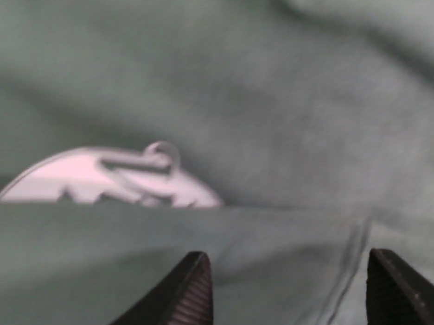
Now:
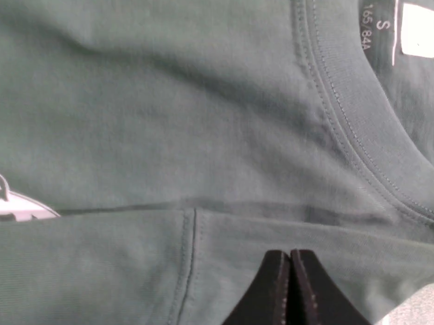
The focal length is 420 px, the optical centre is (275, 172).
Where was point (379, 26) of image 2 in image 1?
out of view
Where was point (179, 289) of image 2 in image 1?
[332, 306]
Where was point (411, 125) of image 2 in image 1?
out of view
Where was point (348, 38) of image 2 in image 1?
out of view
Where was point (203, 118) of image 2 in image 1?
[406, 113]
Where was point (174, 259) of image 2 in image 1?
[334, 272]
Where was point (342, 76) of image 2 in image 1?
out of view
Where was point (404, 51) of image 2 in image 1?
out of view
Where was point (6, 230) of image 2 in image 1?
[165, 212]
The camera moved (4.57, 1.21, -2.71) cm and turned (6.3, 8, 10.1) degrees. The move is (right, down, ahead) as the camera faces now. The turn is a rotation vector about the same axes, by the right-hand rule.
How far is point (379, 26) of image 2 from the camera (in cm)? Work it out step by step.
Match in image 1: out of view, so can't triangulate
Depth by eye: about 17.0 cm
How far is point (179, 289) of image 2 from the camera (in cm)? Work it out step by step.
Match in image 1: (332, 306)
Lens distortion: small
Without the rotation = (332, 306) rotated by (-6.3, -8, -10.1) degrees = (302, 349)
Disparity in x = 302 - 179 = 123 px
Pixels from centre = 302 - 275 = 27 px
Depth = (focal length * move right - pixels from centre * move ahead) / disparity = (420 * 4.57 - 27 * (-2.71)) / 123 = (1919.4 - (-73.17)) / 123 = 1992.57 / 123 = 16.2 cm
